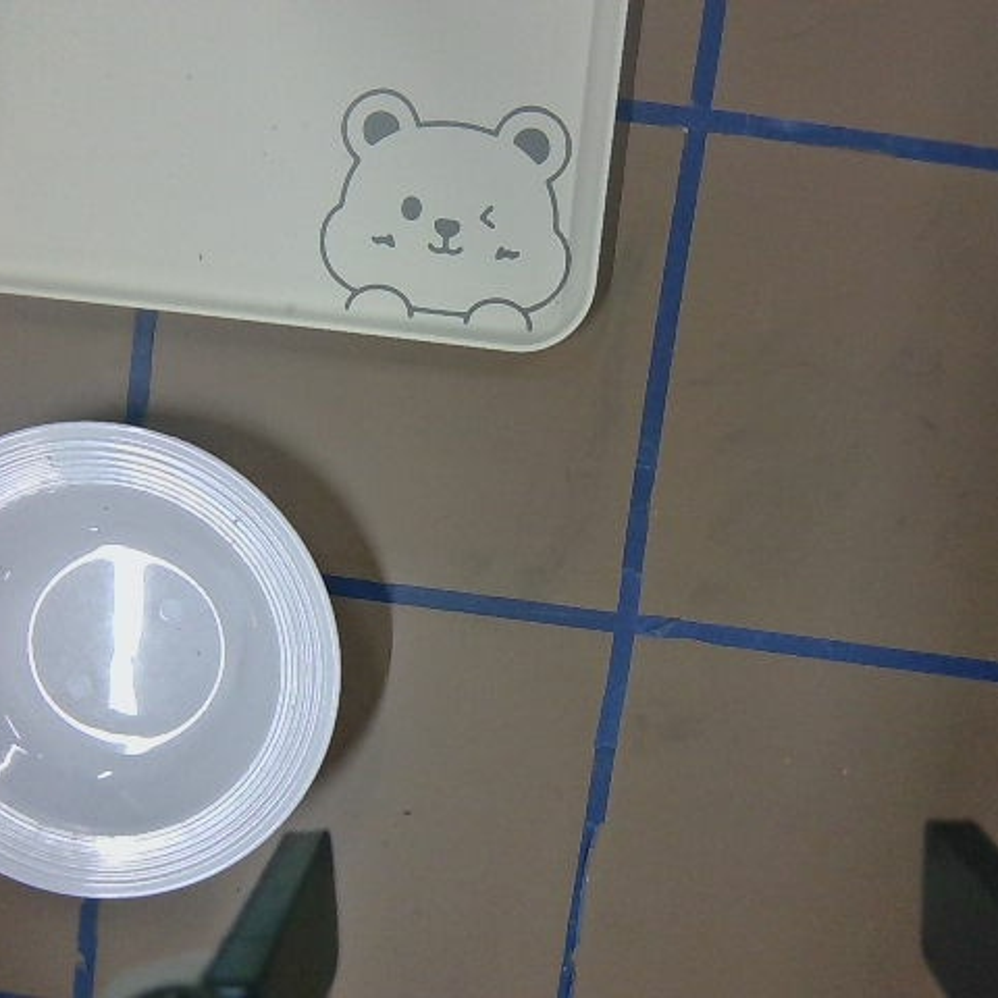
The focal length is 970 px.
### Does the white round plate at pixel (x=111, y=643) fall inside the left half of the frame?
yes

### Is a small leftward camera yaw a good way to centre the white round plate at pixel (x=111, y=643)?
yes

